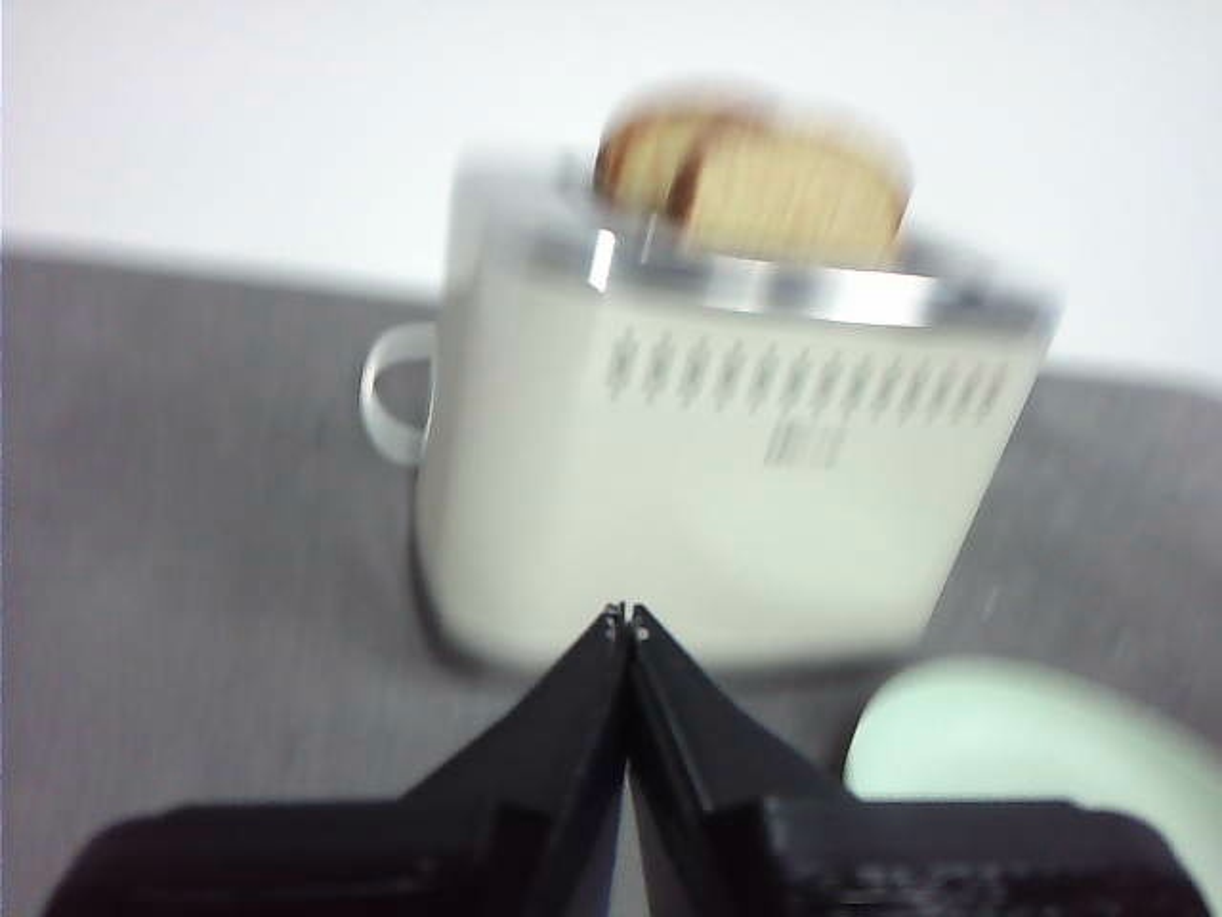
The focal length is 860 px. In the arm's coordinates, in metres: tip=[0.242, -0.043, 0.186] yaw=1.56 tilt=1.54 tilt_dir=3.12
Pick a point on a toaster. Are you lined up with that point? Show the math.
Toaster: pixel (726, 459)
Where the gripper would land, going straight down: below the image
Error right in the image ≈ 0.048 m
Error up in the image ≈ 0.188 m
Image right, in the arm's axes = (cos(yaw), sin(yaw)) = (cos(1.56), sin(1.56)) = (0.011, 1.000)
Image up, in the arm's axes = (-sin(yaw), cos(yaw)) = (-1.000, 0.011)
Move = error right · image right + error up · image up = 0.048 · (0.011, 1.000) + 0.188 · (-1.000, 0.011) = (-0.187, 0.050) m
New position = tip + move = (0.242, -0.043) + (-0.187, 0.050) = (0.055, 0.007) m
Distance to move = √((-0.187)² + 0.050²) = 0.194 m
Lined up (within 0.02 m)? 0.194 ≥ 0.02, so no
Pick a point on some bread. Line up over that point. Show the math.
Bread: pixel (764, 182)
Where the gripper would land, going straight down: below the image
Error right in the image ≈ 0.043 m
Error up in the image ≈ 0.234 m
Image right, in the arm's axes = (cos(yaw), sin(yaw)) = (cos(1.56), sin(1.56)) = (0.011, 1.000)
Image up, in the arm's axes = (-sin(yaw), cos(yaw)) = (-1.000, 0.011)
Move = error right · image right + error up · image up = 0.043 · (0.011, 1.000) + 0.234 · (-1.000, 0.011) = (-0.234, 0.046) m
New position = tip + move = (0.242, -0.043) + (-0.234, 0.046) = (0.008, 0.003) m
Distance to move = √((-0.234)² + 0.046²) = 0.238 m
Already lined up (within 0.02 m)? 0.238 ≥ 0.02, so no
